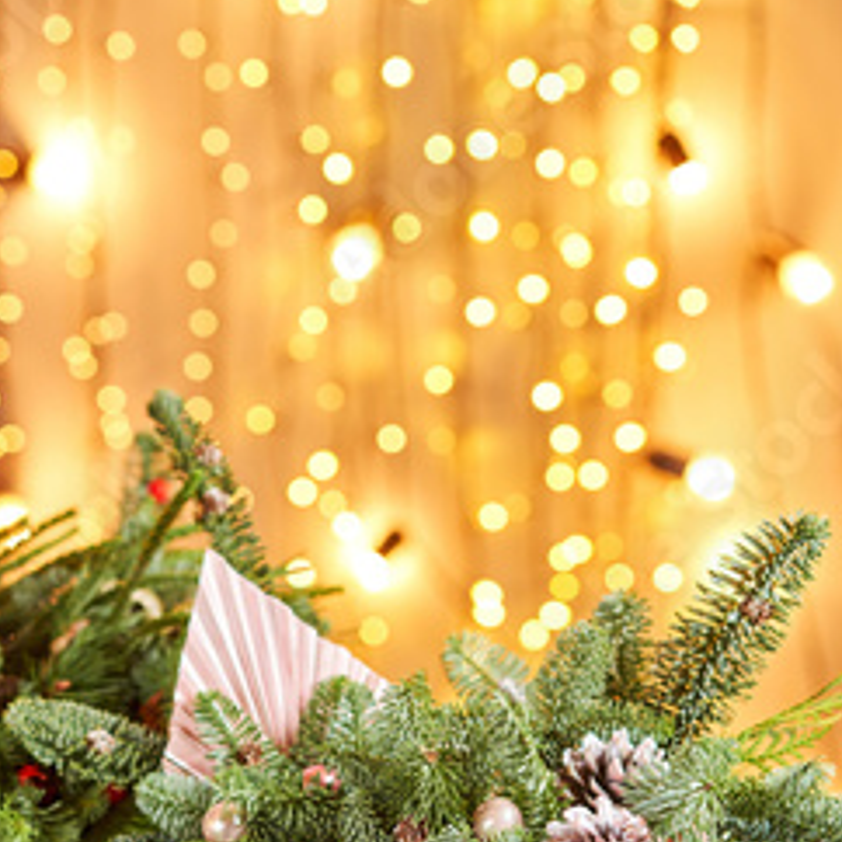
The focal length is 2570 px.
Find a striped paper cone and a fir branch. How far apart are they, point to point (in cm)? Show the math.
Striped paper cone: at (248, 662), depth ≈ 134.8 cm
Fir branch: at (735, 624), depth ≈ 129.8 cm
Difference in the image plane ≈ 24.8 cm
Depth difference = 134.8 − 129.8 = 5.0 cm
Total distance = √(difference in the image plane² + depth difference²) = √(24.8² + 5.0²) = 25.3 cm
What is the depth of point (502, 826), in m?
1.225
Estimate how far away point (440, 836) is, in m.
1.203
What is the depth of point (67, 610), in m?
1.492
